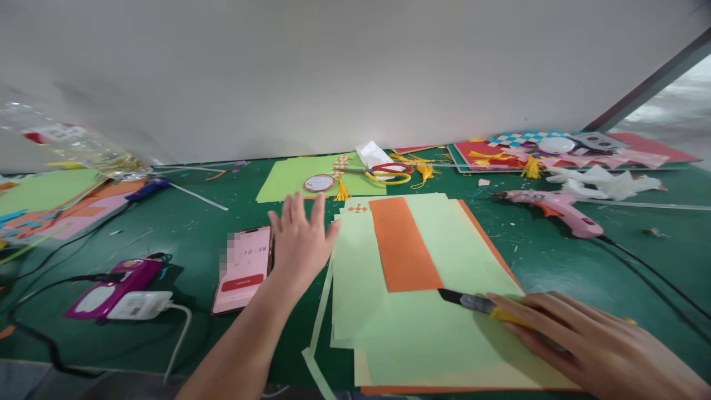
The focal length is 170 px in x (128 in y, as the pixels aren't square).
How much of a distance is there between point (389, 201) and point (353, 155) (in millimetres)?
242

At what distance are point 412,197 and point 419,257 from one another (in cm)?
15.9

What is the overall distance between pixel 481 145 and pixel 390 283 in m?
0.487

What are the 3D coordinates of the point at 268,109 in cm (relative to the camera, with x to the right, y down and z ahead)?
(-28.7, -40.3, 57.7)

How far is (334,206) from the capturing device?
0.364m

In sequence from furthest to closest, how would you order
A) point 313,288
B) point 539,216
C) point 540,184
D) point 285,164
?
point 285,164 > point 540,184 > point 539,216 > point 313,288

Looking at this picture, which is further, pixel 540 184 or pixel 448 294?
pixel 540 184

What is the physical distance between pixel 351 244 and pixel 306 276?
0.336ft

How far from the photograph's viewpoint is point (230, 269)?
271mm

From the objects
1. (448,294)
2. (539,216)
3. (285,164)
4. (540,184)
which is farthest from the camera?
(285,164)

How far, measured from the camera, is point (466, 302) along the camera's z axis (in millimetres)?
212

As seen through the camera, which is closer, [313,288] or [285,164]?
[313,288]

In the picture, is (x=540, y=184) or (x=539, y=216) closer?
(x=539, y=216)

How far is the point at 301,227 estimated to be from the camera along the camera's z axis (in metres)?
0.233

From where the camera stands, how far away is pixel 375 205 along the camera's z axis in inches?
13.80

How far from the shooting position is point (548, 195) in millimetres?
298

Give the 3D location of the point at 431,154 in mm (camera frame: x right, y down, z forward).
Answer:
(213, -165, 470)

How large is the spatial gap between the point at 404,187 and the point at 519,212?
8.18 inches

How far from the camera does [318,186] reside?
413 millimetres

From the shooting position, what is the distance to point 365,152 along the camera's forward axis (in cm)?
44.1

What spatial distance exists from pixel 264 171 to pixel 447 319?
55.3cm

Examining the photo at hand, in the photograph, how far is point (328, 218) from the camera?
34.2cm

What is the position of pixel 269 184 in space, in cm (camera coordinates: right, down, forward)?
(-21.7, -5.5, 44.3)
